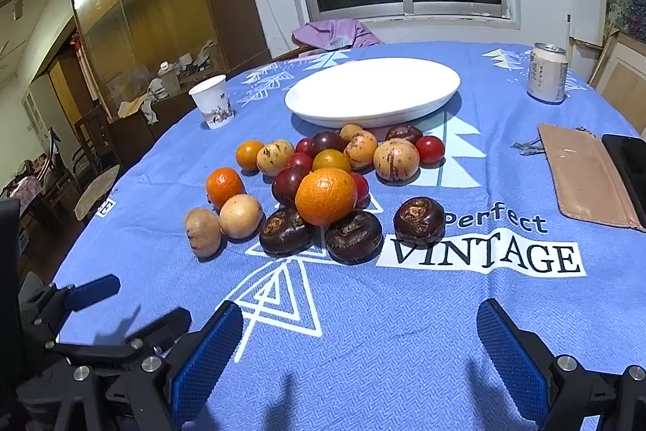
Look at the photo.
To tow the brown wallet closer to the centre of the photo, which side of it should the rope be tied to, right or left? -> Left.
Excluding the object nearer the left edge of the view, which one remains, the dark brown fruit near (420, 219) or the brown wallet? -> The brown wallet.
